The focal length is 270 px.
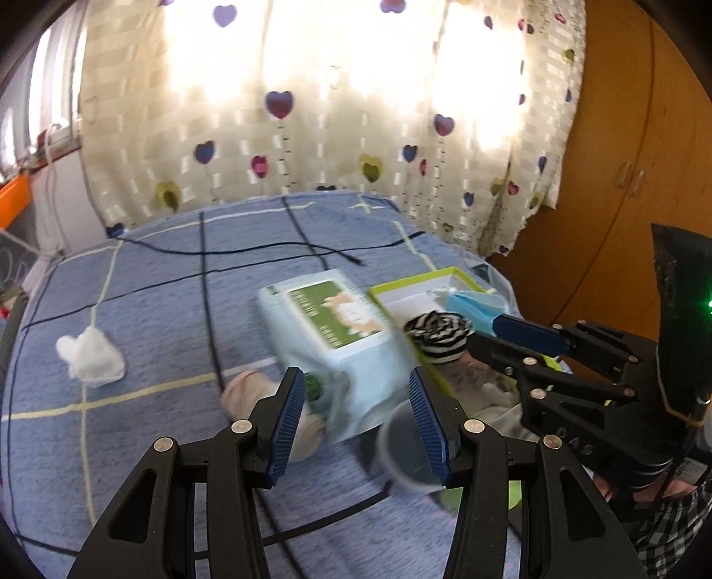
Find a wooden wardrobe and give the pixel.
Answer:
[623, 156]

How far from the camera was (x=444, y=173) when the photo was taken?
2.310 ft

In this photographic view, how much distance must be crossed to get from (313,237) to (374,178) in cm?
29.9

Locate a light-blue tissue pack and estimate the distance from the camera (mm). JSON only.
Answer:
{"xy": [334, 339], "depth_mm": 199}

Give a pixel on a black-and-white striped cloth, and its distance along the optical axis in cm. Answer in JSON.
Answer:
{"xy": [438, 332], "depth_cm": 26.7}

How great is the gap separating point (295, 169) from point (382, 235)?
0.847ft

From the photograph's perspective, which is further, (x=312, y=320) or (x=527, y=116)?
(x=527, y=116)

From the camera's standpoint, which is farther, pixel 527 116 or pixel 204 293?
pixel 527 116

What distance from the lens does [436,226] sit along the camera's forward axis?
846 millimetres

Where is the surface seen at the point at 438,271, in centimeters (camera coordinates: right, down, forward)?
(11.2, -4.2, 35.6)

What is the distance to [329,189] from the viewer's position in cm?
56.3

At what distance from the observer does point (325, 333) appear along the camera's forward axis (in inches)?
7.98

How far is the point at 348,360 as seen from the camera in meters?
0.190

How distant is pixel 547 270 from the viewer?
835 mm

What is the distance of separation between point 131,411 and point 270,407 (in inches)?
8.27

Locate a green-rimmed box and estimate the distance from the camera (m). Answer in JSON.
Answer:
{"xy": [423, 285], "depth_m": 0.354}

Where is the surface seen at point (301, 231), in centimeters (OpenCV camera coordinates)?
(-9.0, -11.8, 44.0)

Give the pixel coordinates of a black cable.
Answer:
[266, 246]

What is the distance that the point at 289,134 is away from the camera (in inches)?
18.90

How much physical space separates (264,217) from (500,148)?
711 millimetres

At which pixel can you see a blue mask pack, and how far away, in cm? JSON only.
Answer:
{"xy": [472, 305], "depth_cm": 30.8}

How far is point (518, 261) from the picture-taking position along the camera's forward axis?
0.944 meters

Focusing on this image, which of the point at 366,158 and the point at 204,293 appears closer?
the point at 204,293
